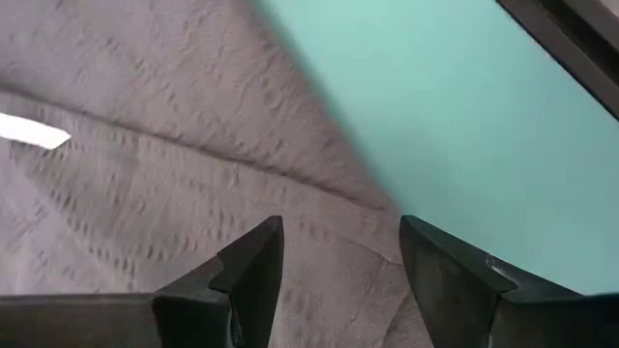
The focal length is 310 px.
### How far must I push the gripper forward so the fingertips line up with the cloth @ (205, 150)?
About 5.3 cm.

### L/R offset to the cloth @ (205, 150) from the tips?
Left: 6.3 cm.

